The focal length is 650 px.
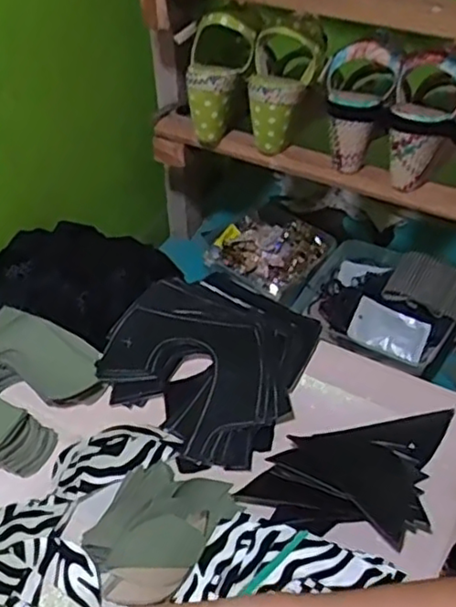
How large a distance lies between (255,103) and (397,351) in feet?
1.167

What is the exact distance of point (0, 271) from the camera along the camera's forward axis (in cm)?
80.6

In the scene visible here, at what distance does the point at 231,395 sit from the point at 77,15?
551mm

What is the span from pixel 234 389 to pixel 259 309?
10.3 cm

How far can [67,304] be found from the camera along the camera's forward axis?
2.463ft

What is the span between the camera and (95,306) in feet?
2.488

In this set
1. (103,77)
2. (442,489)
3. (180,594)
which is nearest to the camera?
(180,594)

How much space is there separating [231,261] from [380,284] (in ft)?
0.728

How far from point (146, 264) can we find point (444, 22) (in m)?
0.396

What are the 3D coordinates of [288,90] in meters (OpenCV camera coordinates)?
(0.067, -0.238, 0.771)

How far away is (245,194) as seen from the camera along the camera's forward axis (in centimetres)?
124.2

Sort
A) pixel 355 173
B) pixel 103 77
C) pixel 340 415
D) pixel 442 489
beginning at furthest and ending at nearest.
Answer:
pixel 103 77 → pixel 355 173 → pixel 340 415 → pixel 442 489

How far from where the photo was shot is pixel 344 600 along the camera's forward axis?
16.03 inches

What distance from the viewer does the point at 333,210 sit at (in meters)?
1.175

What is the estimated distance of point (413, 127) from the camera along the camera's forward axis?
724mm

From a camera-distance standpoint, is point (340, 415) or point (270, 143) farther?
point (270, 143)

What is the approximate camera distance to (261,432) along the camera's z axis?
672 mm

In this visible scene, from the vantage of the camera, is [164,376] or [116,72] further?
[116,72]

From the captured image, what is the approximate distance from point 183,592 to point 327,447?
0.657 ft

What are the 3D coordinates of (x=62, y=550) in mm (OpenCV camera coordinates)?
(-152, 228, 567)

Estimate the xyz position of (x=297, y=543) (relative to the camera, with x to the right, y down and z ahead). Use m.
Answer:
(0.064, 0.219, 0.573)

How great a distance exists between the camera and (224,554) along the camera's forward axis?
1.860 ft

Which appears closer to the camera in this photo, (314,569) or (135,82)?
(314,569)
